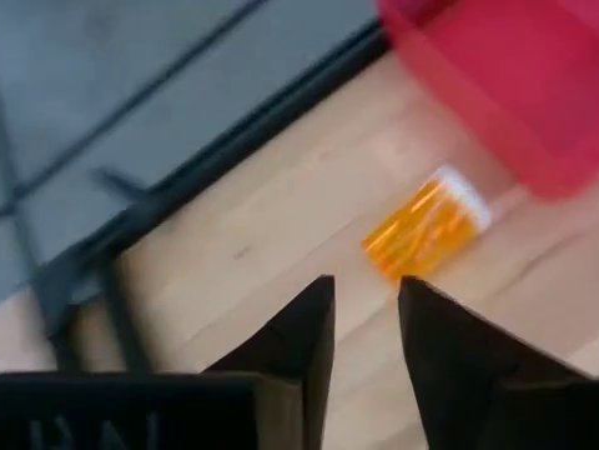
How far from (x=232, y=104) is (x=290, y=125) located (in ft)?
3.653

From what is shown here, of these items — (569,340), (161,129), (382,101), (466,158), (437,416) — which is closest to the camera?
(437,416)

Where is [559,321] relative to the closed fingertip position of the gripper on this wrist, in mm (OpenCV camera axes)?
(122, 32, 99)

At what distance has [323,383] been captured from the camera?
91mm

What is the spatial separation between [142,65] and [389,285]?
5.275 ft

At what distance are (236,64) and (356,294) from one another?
4.302ft

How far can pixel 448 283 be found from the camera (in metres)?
0.234

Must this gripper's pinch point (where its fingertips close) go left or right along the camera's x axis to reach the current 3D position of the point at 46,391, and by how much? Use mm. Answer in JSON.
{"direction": "left", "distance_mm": 40}

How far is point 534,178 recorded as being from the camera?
0.214 metres

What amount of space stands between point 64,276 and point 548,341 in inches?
12.67

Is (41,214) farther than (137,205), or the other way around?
(41,214)

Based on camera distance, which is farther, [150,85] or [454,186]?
[150,85]

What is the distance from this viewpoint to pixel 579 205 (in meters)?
0.219

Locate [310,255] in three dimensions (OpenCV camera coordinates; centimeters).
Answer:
(0.8, 2.0, 27.1)

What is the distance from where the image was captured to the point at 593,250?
210 millimetres

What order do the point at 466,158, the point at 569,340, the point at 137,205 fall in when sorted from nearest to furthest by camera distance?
the point at 569,340, the point at 466,158, the point at 137,205

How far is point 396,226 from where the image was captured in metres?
0.237

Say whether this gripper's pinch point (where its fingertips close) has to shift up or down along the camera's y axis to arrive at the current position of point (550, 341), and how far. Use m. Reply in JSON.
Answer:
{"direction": "down", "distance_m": 0.043}

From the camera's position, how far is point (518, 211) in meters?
0.231

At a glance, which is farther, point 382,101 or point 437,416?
point 382,101

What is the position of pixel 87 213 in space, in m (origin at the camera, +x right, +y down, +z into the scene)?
(-0.737, -0.041, 1.466)

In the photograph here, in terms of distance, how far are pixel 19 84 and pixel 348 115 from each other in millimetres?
2086

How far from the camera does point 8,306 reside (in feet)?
1.063

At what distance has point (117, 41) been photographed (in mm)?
1682

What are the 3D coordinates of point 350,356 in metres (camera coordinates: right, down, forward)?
(0.031, 0.079, 0.241)

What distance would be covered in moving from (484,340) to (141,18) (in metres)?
1.930

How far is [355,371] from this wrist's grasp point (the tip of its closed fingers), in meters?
0.146
